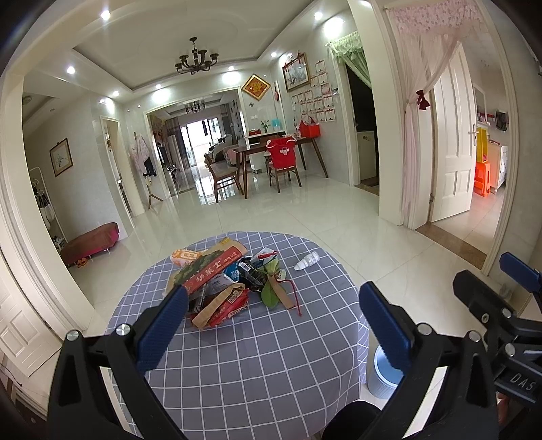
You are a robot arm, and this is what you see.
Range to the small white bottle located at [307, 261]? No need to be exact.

42 cm

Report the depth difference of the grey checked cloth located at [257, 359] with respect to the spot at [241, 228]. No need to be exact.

-199 cm

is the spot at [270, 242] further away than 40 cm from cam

yes

